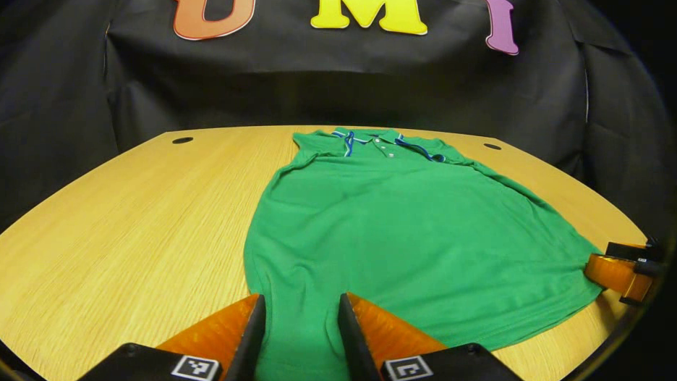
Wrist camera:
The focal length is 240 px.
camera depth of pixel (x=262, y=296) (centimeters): 12.9
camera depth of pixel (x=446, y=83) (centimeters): 62.0
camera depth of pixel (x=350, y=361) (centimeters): 9.4
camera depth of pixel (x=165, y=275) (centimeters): 14.1
